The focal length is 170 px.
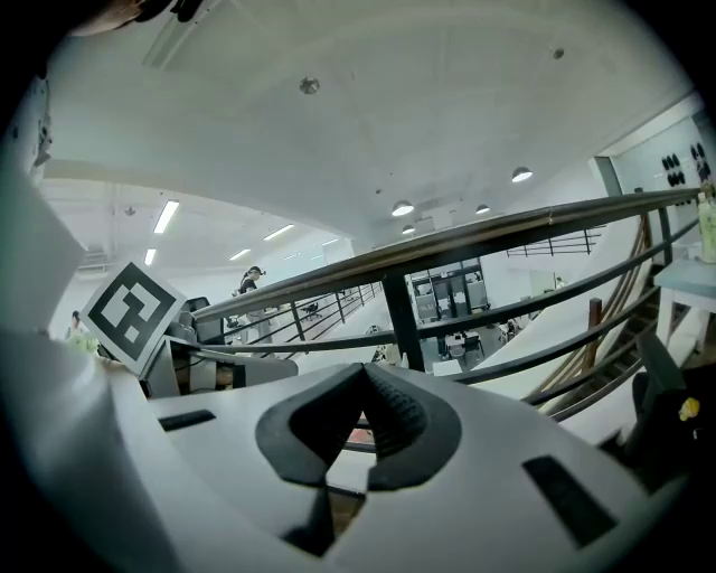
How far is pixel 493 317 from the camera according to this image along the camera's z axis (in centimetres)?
37.4

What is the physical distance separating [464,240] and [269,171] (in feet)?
8.644

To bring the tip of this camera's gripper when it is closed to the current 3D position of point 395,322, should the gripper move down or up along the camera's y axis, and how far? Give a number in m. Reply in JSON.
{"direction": "down", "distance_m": 0.057}

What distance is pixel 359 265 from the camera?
44.4 cm

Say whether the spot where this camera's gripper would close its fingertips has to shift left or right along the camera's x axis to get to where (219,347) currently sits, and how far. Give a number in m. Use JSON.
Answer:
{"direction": "left", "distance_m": 0.835}

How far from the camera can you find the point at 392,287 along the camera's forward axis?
0.437m

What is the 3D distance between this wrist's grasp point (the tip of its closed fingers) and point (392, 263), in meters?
0.336

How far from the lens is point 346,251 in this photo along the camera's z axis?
526.5 cm

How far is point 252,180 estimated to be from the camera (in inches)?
67.33

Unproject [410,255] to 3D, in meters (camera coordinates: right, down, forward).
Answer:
(0.115, -0.064, 0.401)

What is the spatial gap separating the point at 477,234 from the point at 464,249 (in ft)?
0.151

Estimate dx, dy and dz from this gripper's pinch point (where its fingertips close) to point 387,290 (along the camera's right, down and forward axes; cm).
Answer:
(7.2, -3.1, 33.6)

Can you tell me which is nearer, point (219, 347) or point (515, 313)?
point (515, 313)

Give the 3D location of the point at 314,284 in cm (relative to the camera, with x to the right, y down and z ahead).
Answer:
(-14.3, 0.8, 49.2)

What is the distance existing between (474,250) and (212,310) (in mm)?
1154

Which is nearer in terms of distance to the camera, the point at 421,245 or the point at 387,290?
the point at 421,245

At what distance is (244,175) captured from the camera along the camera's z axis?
159.9cm

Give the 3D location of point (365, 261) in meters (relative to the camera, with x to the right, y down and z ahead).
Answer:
(0.006, -0.054, 0.438)

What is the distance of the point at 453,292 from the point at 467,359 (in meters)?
2.847

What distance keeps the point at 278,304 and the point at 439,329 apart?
20.85 inches

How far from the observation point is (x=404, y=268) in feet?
1.367

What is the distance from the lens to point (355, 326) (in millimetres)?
3291

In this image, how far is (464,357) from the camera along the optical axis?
4.633 m

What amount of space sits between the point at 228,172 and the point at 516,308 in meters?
2.531
